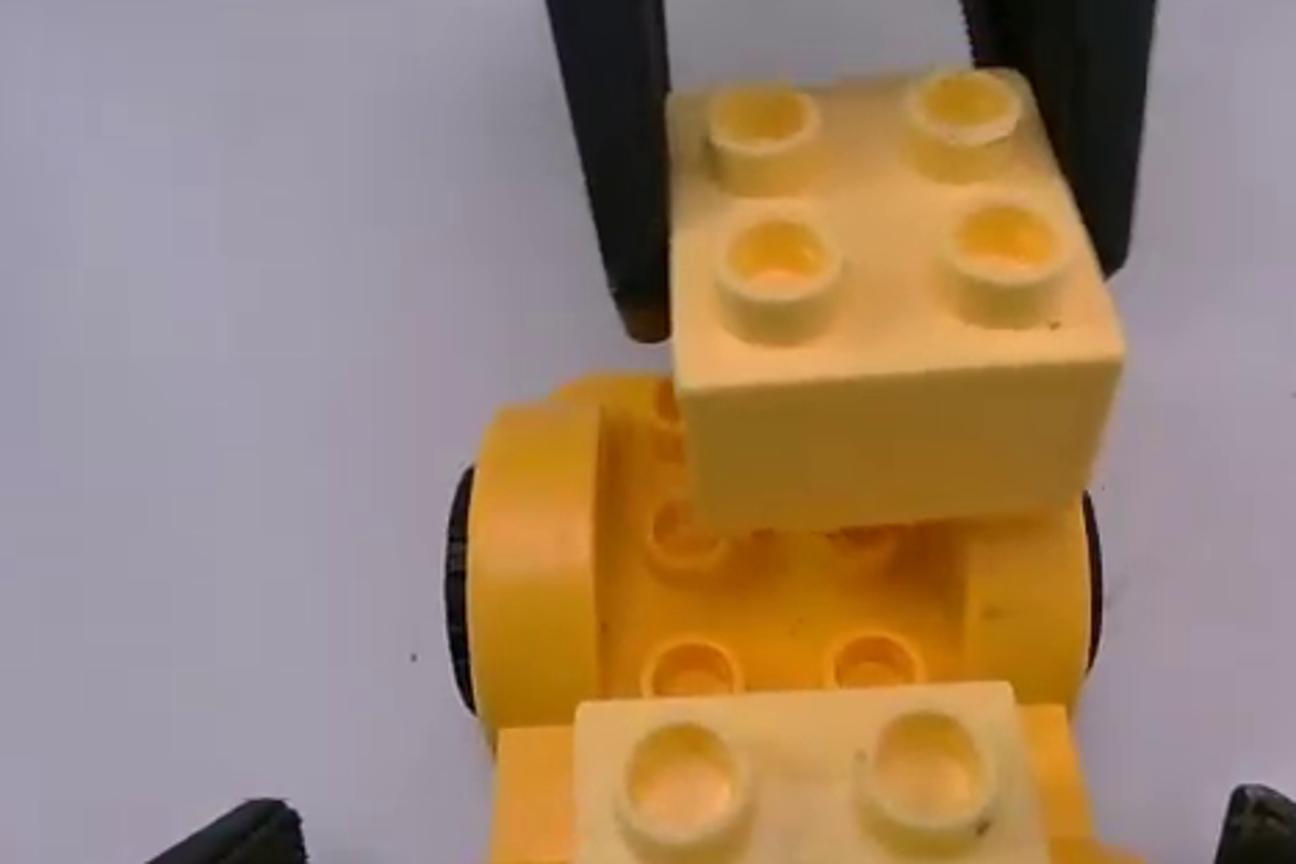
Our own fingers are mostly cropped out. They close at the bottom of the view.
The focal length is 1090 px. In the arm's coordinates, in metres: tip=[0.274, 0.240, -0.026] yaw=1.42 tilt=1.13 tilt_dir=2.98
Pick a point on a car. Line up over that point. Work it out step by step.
Car: pixel (538, 585)
Going straight down, the gripper lands at: (759, 856)
Offset right in the picture ≈ -0.020 m
Offset up in the picture ≈ 0.019 m
Picture right, in the arm's axes = (cos(yaw), sin(yaw)) = (cos(1.42), sin(1.42)) = (0.150, 0.989)
Picture up, in the arm's axes = (-sin(yaw), cos(yaw)) = (-0.989, 0.150)
Move = offset right · picture right + offset up · picture up = -0.020 · (0.150, 0.989) + 0.019 · (-0.989, 0.150) = (-0.022, -0.017) m
Target = tip + move = (0.274, 0.240) + (-0.022, -0.017) = (0.252, 0.223) m
Distance to move = √((-0.022)² + (-0.017)²) = 0.028 m
Already lined up (within 0.02 m)? 0.028 ≥ 0.02, so no
